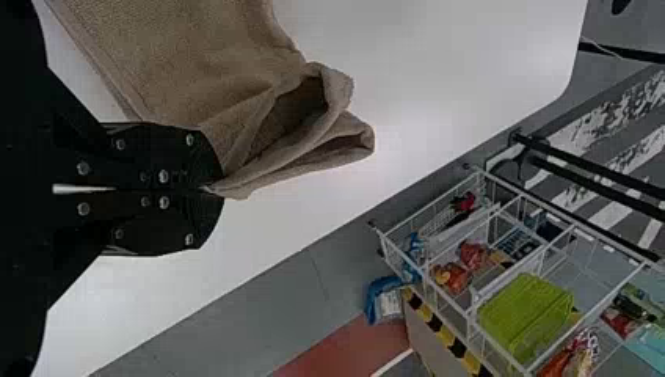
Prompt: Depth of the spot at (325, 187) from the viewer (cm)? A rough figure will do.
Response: 48 cm.

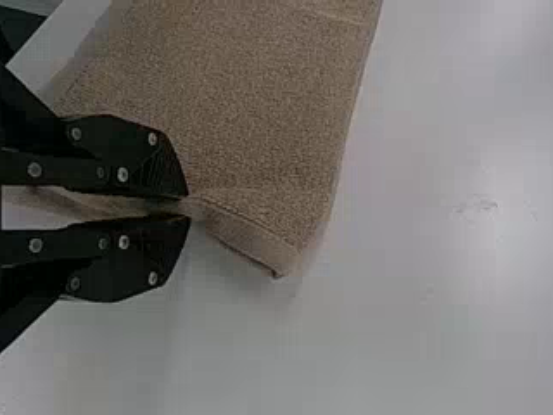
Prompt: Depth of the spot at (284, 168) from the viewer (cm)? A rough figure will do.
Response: 22 cm.

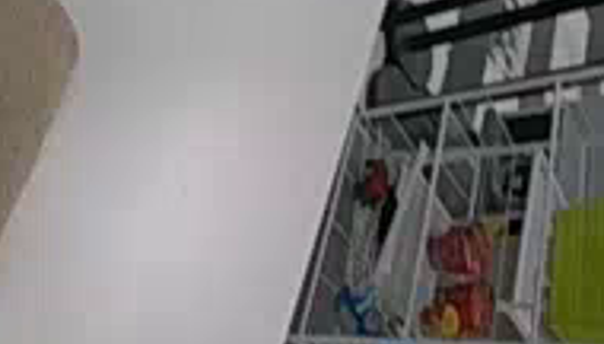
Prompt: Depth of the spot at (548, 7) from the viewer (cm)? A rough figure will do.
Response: 235 cm.

